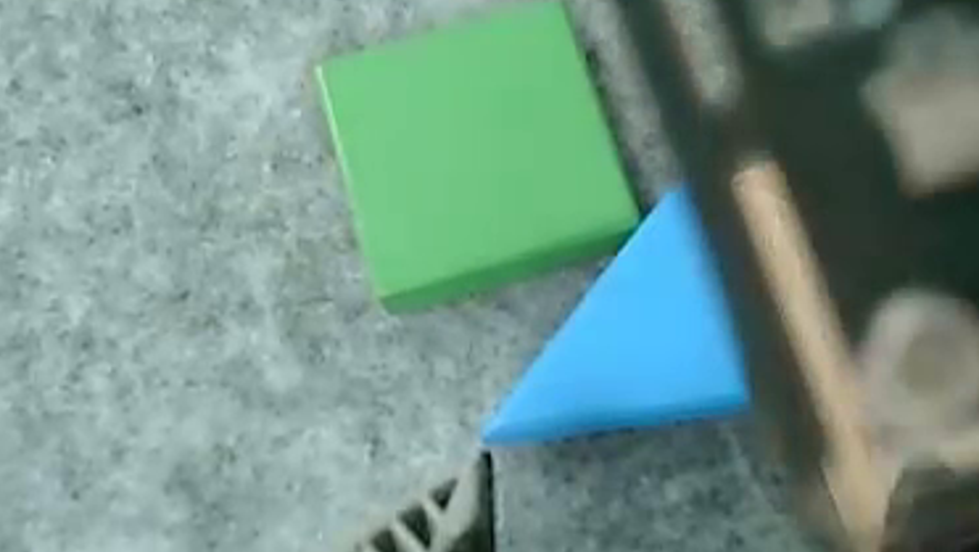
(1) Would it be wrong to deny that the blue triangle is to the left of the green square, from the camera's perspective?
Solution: no
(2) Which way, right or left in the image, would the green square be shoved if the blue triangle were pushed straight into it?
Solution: left
